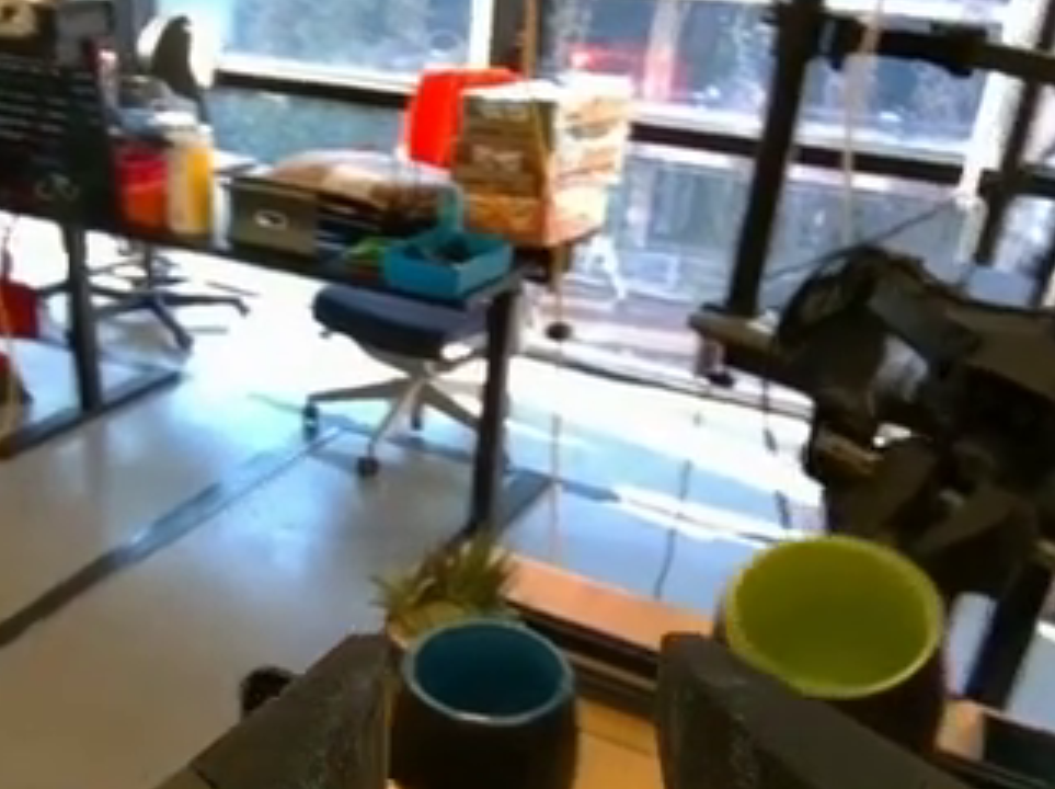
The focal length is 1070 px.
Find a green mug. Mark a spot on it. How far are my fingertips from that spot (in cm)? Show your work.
Where the fingertips would meet: pixel (519, 674), depth: about 11.0 cm
Green mug: pixel (829, 613), depth: about 45.5 cm
Forward = object depth - fingertip depth = 45.5 - 11.0 = 34.5 cm
Right of the fingertips: about 16.5 cm
Down from the fingertips: about 3.4 cm
Total distance = sqrt(forward^2 + right^2 + down^2) = sqrt(34.5^2 + 16.5^2 + 3.4^2) = 38.4 cm
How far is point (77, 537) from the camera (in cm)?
272.6
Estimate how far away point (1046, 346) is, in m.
0.546
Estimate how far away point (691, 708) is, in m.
0.093
